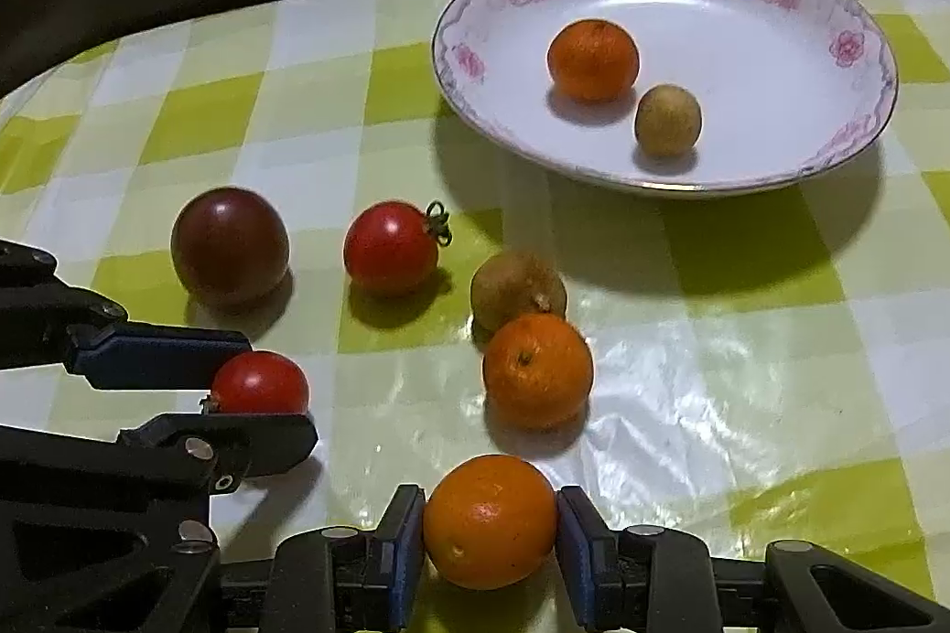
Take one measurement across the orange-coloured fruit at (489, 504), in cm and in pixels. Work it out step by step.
True size ≈ 2.8 cm
Endpoints: (489, 455), (489, 589)
Apparent size = 589 - 455 = 134 px
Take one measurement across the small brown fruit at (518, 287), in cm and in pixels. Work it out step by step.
True size ≈ 2.7 cm
Endpoints: (470, 298), (559, 278)
Apparent size = √((559 - 470)² + (298 - 278)²) = 91 px
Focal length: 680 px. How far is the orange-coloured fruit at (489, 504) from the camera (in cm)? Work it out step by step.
Distance from the camera = focal length · true size / apparent size = 680 · 2.8 / 134 = 14.2 cm
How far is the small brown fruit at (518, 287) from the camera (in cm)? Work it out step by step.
Distance from the camera = focal length · true size / apparent size = 680 · 2.7 / 91 = 20.2 cm
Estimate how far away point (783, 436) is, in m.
0.183
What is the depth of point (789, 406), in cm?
18.8
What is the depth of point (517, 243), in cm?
23.4
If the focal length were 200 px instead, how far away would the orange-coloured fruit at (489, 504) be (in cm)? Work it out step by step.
Distance from the camera = focal length · true size / apparent size = 200 · 2.8 / 134 = 4.2 cm
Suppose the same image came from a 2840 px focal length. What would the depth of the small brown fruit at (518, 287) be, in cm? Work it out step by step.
Distance from the camera = focal length · true size / apparent size = 2840 · 2.7 / 91 = 84.3 cm
